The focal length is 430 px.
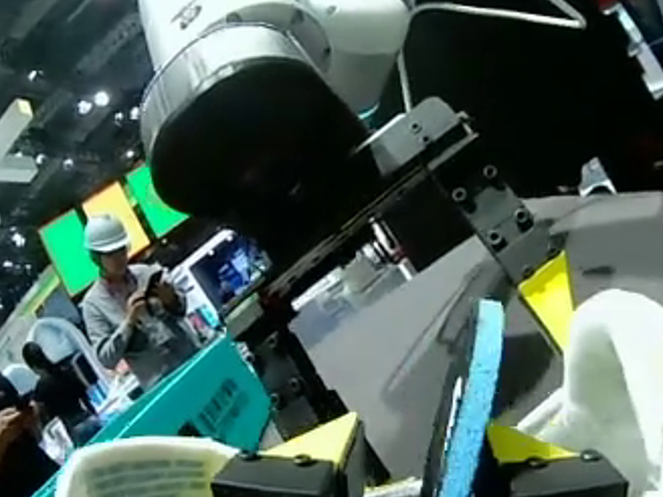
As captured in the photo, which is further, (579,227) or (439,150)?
(579,227)

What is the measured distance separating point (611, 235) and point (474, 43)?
208.4 cm

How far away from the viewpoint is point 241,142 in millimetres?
133

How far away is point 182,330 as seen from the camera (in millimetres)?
1861

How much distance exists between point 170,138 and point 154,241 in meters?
6.80

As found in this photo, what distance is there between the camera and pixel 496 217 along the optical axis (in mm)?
141

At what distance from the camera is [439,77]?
211.0 cm

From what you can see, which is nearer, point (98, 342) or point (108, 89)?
point (98, 342)

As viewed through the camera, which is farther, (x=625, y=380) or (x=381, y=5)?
(x=381, y=5)

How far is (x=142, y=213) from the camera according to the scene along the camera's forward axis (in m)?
6.29

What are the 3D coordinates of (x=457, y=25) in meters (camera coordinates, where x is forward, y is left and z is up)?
(2.091, -0.638, 1.264)

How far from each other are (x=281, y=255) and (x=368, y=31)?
200mm

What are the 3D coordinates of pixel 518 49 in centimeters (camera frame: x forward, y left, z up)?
(208.3, -100.1, 116.0)

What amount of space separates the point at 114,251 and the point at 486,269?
1.65m

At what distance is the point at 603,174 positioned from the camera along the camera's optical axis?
2.39 m

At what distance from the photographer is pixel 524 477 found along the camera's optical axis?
6.8 centimetres

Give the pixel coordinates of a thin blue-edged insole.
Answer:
[457,447]

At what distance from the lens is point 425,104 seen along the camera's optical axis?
0.505 ft
